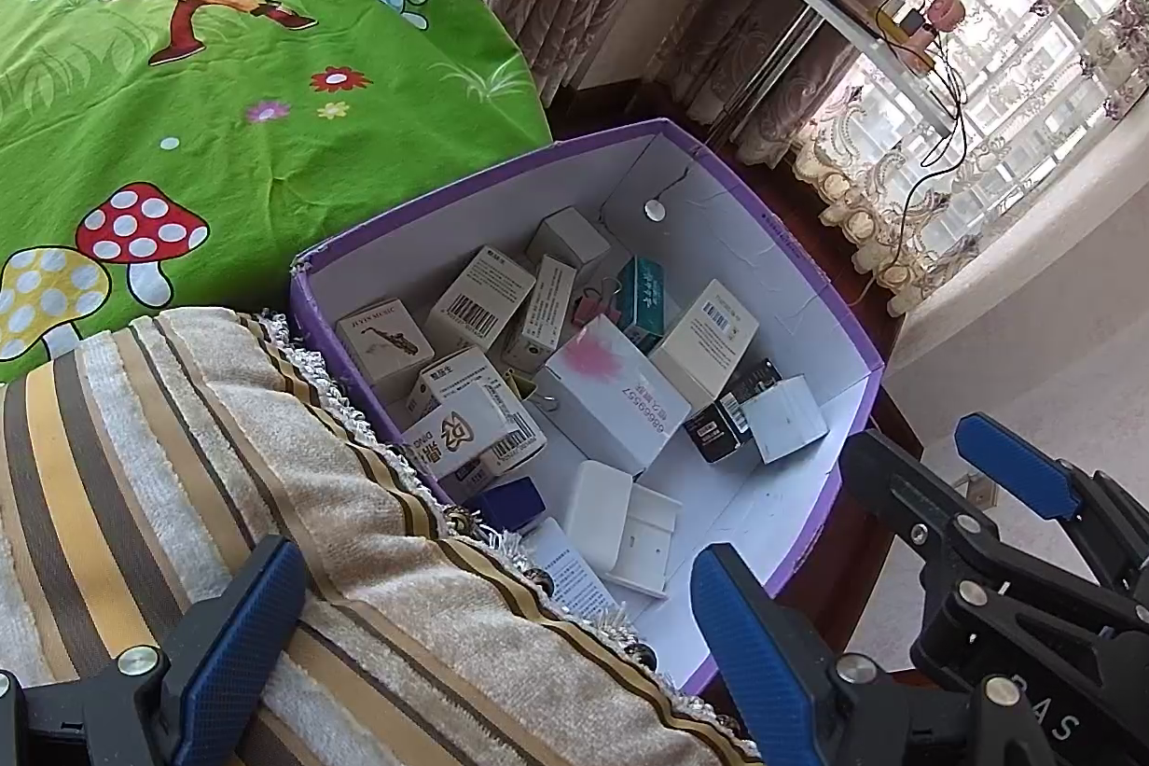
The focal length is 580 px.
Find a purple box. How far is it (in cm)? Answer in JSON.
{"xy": [720, 230], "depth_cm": 39.3}
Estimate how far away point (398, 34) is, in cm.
31.6
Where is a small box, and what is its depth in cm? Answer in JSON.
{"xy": [477, 306], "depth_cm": 32.9}
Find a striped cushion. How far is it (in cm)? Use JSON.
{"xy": [446, 757], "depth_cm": 7.8}
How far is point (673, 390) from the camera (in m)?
0.360
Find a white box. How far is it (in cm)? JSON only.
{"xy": [710, 336], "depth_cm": 37.2}
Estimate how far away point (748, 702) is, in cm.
7.9
